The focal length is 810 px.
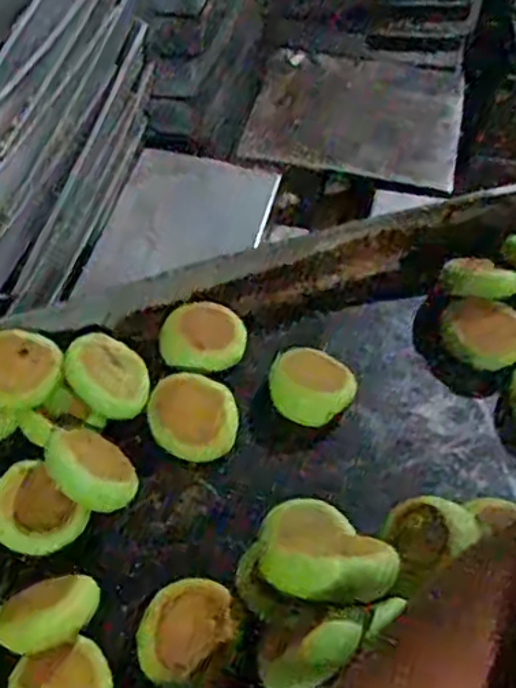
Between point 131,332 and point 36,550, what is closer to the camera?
point 36,550

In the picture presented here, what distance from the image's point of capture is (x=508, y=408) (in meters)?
0.741

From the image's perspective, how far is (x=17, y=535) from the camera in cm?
60.6

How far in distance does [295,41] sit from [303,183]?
0.253 metres

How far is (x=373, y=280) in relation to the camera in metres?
0.825

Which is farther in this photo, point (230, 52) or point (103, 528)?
point (230, 52)

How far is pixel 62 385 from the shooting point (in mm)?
672

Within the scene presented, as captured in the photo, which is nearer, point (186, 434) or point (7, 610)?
point (7, 610)

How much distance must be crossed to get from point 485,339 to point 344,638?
367 millimetres

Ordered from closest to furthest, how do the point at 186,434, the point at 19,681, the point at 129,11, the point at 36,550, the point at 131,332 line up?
1. the point at 19,681
2. the point at 36,550
3. the point at 186,434
4. the point at 131,332
5. the point at 129,11

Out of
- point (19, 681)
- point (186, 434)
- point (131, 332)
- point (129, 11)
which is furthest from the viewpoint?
point (129, 11)

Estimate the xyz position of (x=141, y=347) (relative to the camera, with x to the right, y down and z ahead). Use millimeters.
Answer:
(-110, 3, 754)

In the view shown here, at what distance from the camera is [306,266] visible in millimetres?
801

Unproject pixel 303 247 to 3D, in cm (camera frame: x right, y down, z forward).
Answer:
(4.4, -9.3, 80.1)

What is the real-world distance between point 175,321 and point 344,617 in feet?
1.082

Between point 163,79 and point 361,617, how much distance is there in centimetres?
85.1

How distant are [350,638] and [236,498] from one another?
192mm

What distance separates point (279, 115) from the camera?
114.1cm

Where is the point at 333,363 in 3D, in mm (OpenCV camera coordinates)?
(67, 18, 726)

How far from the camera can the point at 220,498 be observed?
0.662m

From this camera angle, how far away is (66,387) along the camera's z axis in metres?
0.672

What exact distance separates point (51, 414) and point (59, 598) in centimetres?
16.7

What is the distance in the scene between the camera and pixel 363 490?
0.679m
